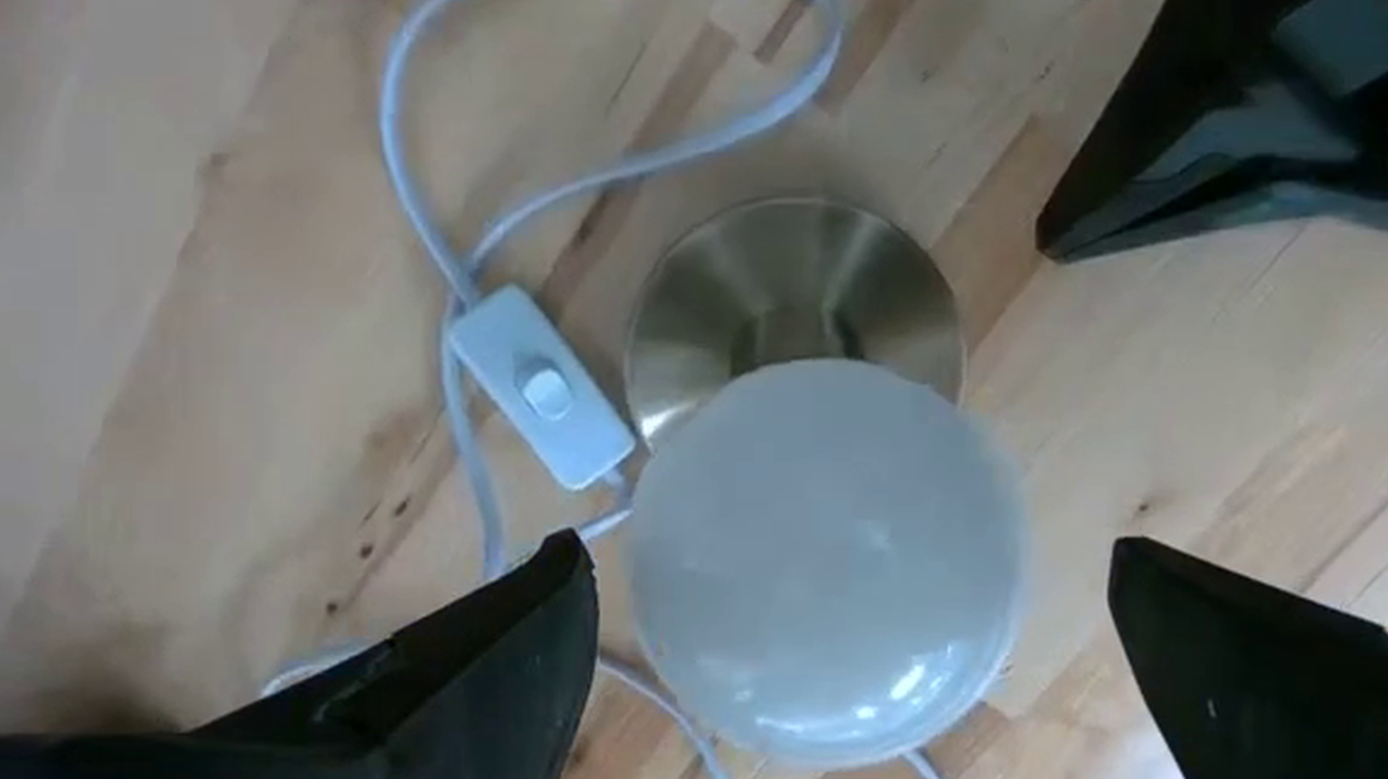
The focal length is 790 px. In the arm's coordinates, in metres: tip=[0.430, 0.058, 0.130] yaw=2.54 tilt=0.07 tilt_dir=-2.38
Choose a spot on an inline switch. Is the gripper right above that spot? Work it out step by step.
Inline switch: pixel (554, 395)
Where the gripper would land: (858, 569)
Offset right in the picture ≈ -0.074 m
Offset up in the picture ≈ -0.005 m, ignoring height (the point only appears above the landing spot because of the viewpoint)
Picture right, in the arm's axes = (cos(yaw), sin(yaw)) = (cos(2.54), sin(2.54)) = (-0.824, 0.566)
Picture up, in the arm's axes = (-sin(yaw), cos(yaw)) = (-0.566, -0.824)
Move = offset right × picture right + offset up × picture up = -0.074 × (-0.824, 0.566) + (-0.005) × (-0.566, -0.824) = (0.064, -0.038) m
Target = tip + move = (0.430, 0.058) + (0.064, -0.038) = (0.494, 0.020) m
Distance to move = √(0.064² + (-0.038)²) = 0.074 m
Lined up (within 0.02 m)? 0.074 ≥ 0.02, so no
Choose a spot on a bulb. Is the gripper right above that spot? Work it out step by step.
Bulb: pixel (823, 567)
Where the gripper would land: (858, 569)
Offset right in the picture ≈ -0.006 m
Offset up in the picture ≈ 0.005 m
Picture right, in the arm's axes = (cos(yaw), sin(yaw)) = (cos(2.54), sin(2.54)) = (-0.824, 0.566)
Picture up, in the arm's axes = (-sin(yaw), cos(yaw)) = (-0.566, -0.824)
Move = offset right × picture right + offset up × picture up = -0.006 × (-0.824, 0.566) + 0.005 × (-0.566, -0.824) = (0.002, -0.008) m
Target = tip + move = (0.430, 0.058) + (0.002, -0.008) = (0.432, 0.050) m
Distance to move = √(0.002² + (-0.008)²) = 0.008 m
Lined up (within 0.02 m)? 0.008 < 0.02, so yes
